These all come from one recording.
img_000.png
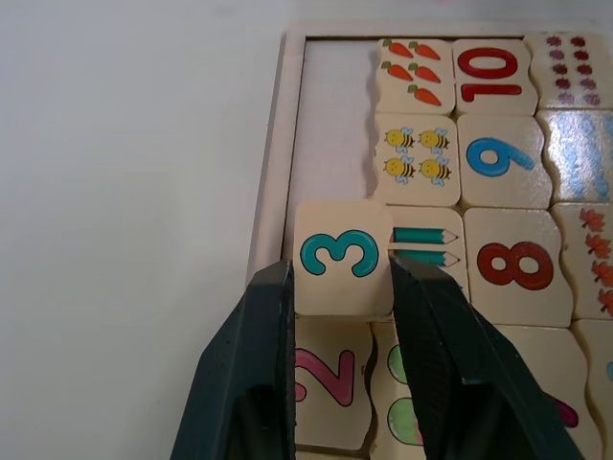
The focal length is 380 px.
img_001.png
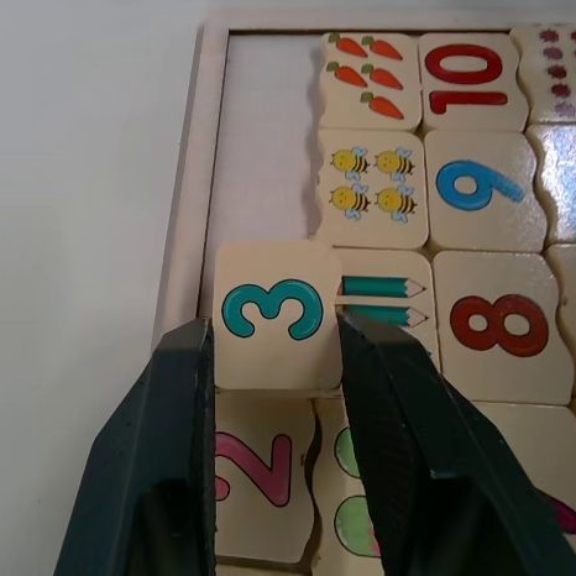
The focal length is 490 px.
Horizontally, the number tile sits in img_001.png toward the right.
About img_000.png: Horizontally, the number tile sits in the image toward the right.
